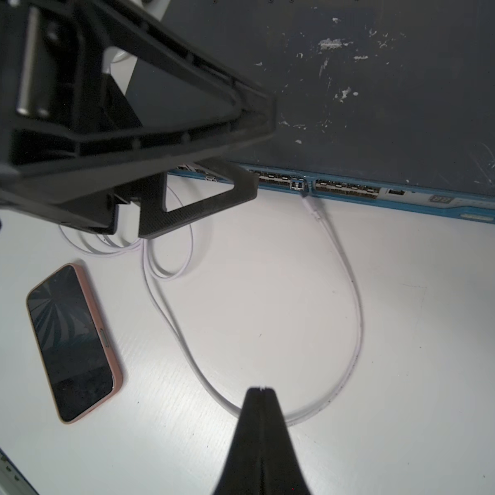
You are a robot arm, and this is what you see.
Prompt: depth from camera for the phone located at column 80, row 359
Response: 29.6 cm from the camera.

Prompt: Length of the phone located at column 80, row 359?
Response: Roughly 15.1 cm at its longest.

